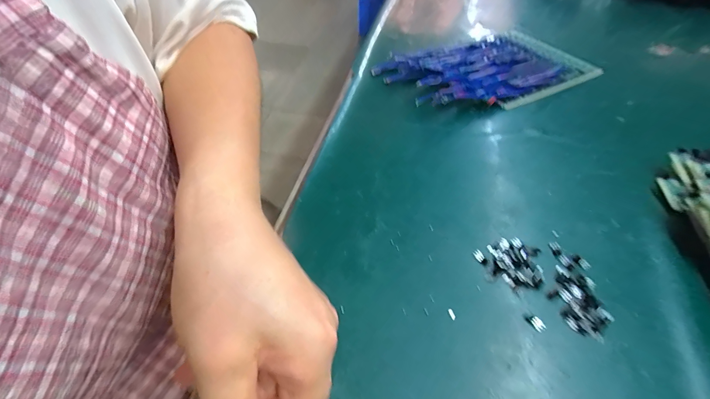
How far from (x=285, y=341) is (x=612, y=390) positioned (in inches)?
7.59

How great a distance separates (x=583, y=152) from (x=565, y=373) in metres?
0.233

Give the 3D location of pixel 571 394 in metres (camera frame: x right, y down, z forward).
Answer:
(0.126, 0.113, 0.196)

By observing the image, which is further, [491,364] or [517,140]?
[517,140]

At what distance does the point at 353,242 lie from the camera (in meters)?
0.262

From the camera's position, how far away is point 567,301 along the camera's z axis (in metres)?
0.235

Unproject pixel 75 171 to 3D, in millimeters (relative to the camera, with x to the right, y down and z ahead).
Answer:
(-136, -14, 165)

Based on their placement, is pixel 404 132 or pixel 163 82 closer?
pixel 163 82

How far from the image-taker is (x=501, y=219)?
28.7 centimetres

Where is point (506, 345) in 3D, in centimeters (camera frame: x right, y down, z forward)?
(9.7, 9.3, 21.5)

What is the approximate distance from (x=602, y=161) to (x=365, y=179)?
0.242 metres

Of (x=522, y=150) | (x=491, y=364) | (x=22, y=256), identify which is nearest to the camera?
(x=22, y=256)

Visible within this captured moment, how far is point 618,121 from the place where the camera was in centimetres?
39.1

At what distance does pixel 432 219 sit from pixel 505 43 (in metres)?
0.414

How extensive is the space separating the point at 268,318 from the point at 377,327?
0.095 m

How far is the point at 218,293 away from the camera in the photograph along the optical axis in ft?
0.476

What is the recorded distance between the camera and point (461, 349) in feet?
0.705

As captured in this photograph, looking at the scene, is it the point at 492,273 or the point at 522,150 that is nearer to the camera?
the point at 492,273

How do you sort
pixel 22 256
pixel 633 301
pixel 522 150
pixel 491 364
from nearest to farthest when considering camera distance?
pixel 22 256, pixel 491 364, pixel 633 301, pixel 522 150

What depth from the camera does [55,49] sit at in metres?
0.153

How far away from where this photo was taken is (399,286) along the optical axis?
0.794 feet

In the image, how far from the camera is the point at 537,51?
528 millimetres

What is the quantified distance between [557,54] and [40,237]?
2.050 ft
